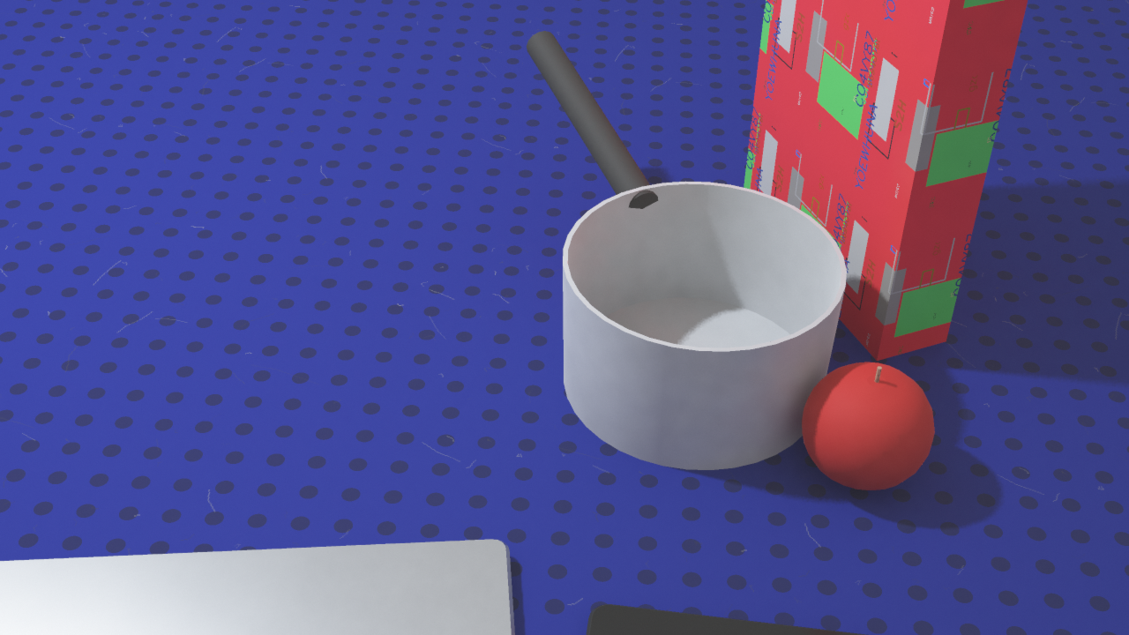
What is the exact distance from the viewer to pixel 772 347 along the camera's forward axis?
2.688ft

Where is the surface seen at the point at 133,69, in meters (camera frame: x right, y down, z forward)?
(-0.363, -0.209, 1.232)

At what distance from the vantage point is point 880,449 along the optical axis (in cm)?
82.0

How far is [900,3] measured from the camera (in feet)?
2.745

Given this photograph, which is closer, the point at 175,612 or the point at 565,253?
the point at 175,612

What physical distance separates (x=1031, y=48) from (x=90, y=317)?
0.828 meters

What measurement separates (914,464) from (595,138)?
0.992 ft

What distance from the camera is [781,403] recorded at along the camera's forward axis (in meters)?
0.857

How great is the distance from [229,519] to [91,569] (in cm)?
8.2

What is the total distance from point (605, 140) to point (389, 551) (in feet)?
1.046

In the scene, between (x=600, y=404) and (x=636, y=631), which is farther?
(x=600, y=404)

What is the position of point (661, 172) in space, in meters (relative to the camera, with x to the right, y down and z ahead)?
(0.074, -0.112, 1.125)

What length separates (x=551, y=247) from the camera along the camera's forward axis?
1047mm

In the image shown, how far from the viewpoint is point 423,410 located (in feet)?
2.987

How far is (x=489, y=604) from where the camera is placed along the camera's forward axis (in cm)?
77.6

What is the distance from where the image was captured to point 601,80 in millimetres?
1233
